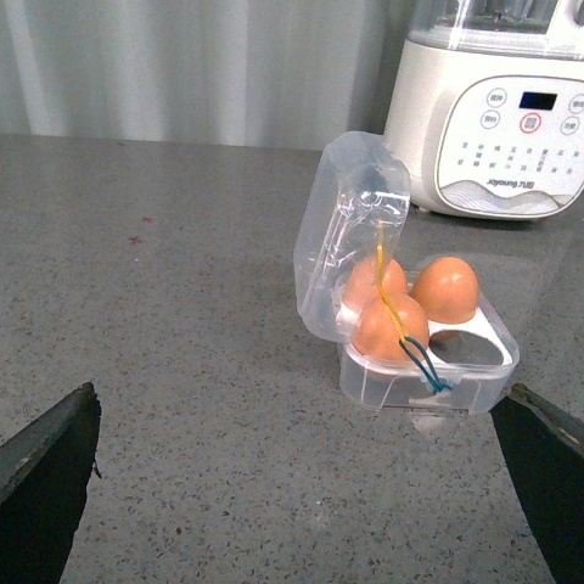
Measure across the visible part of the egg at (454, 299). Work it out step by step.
Real size ≈ 4.1 cm
Edge pixels: (429, 266), (469, 319)
Size in the image = √((469 - 429)² + (319 - 266)²) = 66 px
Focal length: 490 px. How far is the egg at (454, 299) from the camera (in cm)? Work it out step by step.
Distance from the camera = focal length × real size / size in the image = 490 × 4.1 / 66 = 30.4 cm
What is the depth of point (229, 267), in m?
0.411
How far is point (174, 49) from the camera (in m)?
0.668
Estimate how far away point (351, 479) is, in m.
0.236
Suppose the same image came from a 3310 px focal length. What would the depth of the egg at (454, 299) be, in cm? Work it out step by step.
Distance from the camera = focal length × real size / size in the image = 3310 × 4.1 / 66 = 205.6 cm
